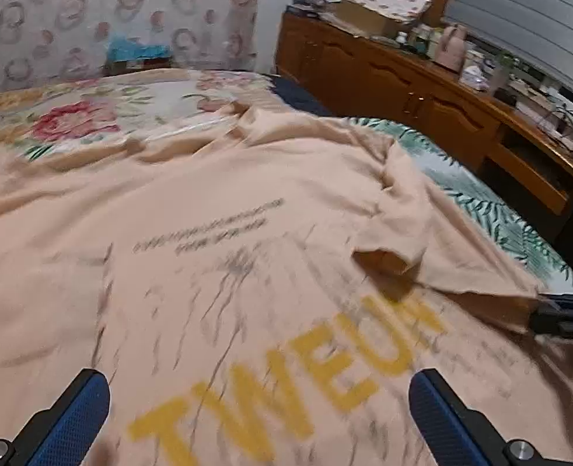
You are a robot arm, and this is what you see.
What is the distance between the camera and the point at 139,312? approx. 16.1 cm
Who's farther from the camera here, the point at 158,337 or the point at 385,459? the point at 158,337
Depth reading at the point at 166,60? approx. 160.1 cm
The point at 434,188 or the point at 72,42, farther from camera? the point at 72,42
